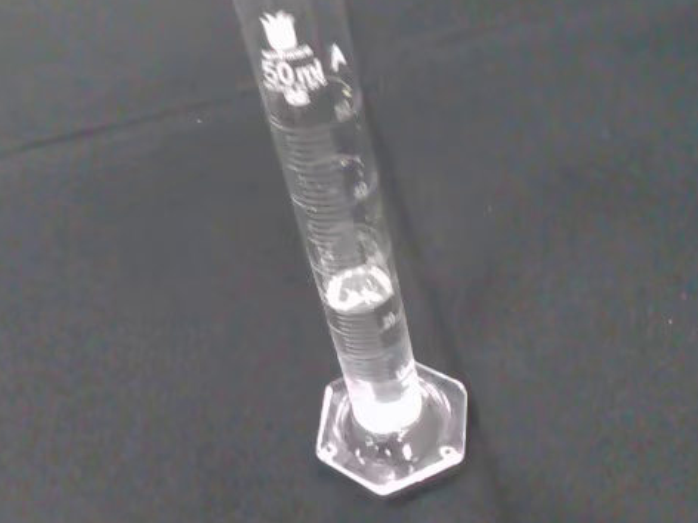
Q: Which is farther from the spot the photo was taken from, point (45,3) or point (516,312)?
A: Point (45,3).
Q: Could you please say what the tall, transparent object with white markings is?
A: A graduated cylinder
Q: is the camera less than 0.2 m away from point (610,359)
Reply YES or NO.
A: NO.
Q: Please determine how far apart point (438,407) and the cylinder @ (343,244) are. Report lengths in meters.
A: 0.104 m.
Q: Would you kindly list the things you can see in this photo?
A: Graduated cylinder, clear liquid, dark surface
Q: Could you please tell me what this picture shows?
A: A clear 50 ml graduated cylinder, partly filled with clear liquid, stands on a dark surface.
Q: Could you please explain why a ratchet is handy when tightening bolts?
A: It lets you keep turning a bolt without lifting and repositioning the tool after each swing.
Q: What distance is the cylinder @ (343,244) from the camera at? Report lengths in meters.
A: 0.269 m.
